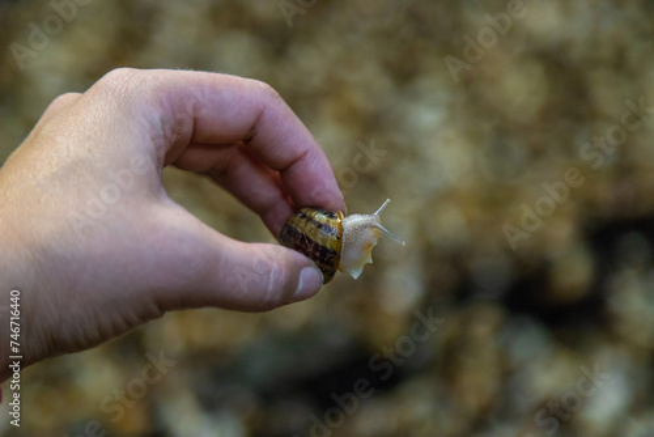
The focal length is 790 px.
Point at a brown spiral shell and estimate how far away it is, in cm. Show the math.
Position in the image: (315, 237)
Opposite edges: (296, 212), (338, 268)
Span in pixels = √((338 - 296)² + (268 - 212)²) = 70 px
Real span ≈ 2.5 cm
Depth = focal length · real span / span in pixels = 790 · 2.5 / 70 = 28.2 cm
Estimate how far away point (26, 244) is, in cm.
21.9
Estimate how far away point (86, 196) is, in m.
0.222
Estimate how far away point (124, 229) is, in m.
0.222
